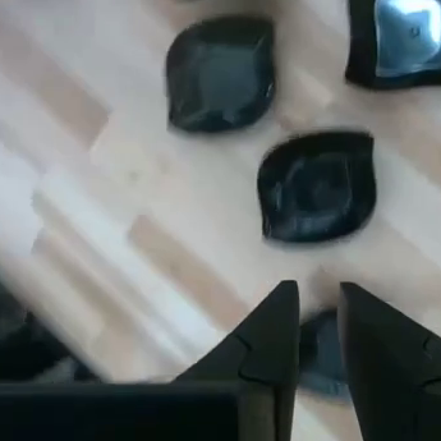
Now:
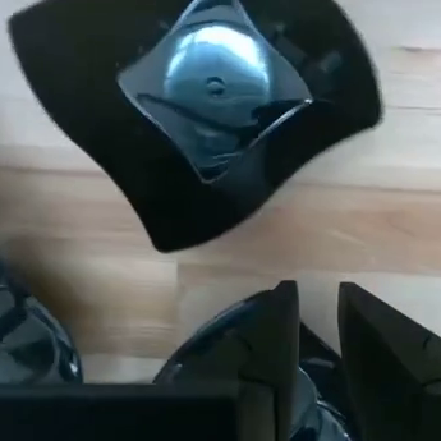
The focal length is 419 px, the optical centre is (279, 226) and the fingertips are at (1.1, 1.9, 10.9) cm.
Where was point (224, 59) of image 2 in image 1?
[428, 22]
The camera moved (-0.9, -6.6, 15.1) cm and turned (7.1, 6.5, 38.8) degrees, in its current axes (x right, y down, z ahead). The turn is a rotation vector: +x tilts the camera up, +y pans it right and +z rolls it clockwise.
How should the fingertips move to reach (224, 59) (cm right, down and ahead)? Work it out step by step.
In image 1: (428, 22)
Lens distortion: small, but the shift is too small to rely on once the turn is undone
Depth ≈ 15.1 cm
Right of the camera = (x - centre x) * depth / focal length = (224 - 279) * 15.1 / 419 = -2.0 cm
Down from the camera = (y - centre y) * depth / focal length = (59 - 226) * 15.1 / 419 = -6.0 cm
From the fingertips = (right, down, depth) - fingertips = (-2.0, -6.0, 15.1) - (1.1, 1.9, 10.9) = (-3.1, -7.9, 4.2) cm
Is that point where the fingertips would close? no
